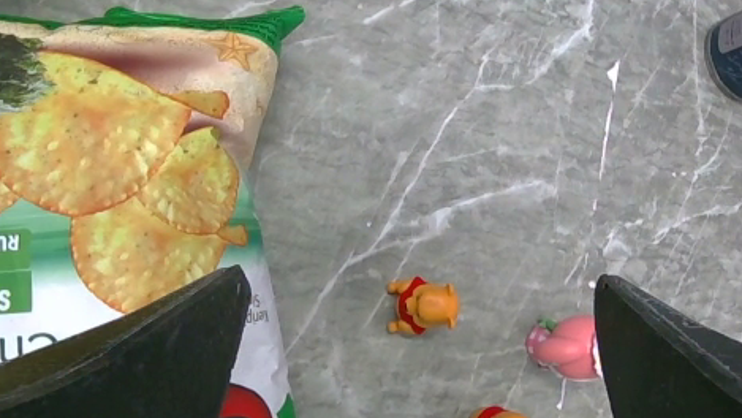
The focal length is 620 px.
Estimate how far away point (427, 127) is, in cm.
39.2
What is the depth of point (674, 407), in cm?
9.6
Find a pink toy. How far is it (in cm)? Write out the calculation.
Location: (562, 345)
Opposite edges: (559, 324), (566, 377)
Size in pixels = sqrt((566 - 559)^2 + (377 - 324)^2) = 53 px
Real size ≈ 3.1 cm
Depth = focal length * real size / size in pixels = 620 * 3.1 / 53 = 36.3 cm
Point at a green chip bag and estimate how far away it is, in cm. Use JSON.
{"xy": [98, 136], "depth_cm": 23.0}
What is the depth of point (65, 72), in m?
0.233
